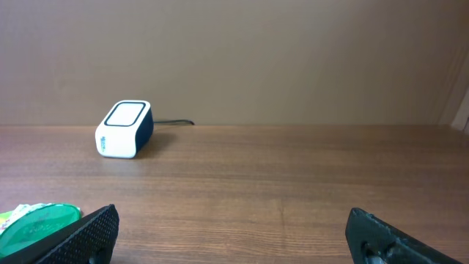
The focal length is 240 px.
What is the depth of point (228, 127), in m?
0.626
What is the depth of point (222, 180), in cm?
42.2
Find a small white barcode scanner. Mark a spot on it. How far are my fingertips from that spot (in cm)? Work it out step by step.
Where the fingertips would meet: at (231, 218), depth ≈ 9.5 cm
Small white barcode scanner: at (124, 130), depth ≈ 47.9 cm
Forward = object depth − fingertip depth = 47.9 − 9.5 = 38.4 cm
Right of the fingertips ≈ -21.7 cm
Down from the fingertips ≈ -3.5 cm
Total distance = √(forward² + right² + down²) = √(38.4² + (-21.7)² + (-3.5)²) = 44.2 cm
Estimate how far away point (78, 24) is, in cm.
54.7
